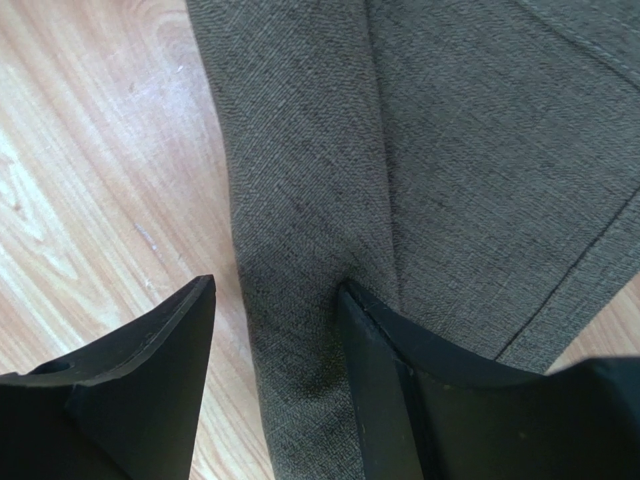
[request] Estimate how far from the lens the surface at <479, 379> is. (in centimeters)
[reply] 6.6 cm
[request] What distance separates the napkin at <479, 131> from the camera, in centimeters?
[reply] 14.7 cm
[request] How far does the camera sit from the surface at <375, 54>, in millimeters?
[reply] 140 mm
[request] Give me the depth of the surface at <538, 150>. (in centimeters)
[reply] 14.8 cm
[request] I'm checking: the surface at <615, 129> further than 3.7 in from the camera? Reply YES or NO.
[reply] YES
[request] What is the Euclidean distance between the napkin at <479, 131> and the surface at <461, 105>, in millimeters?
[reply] 11 mm
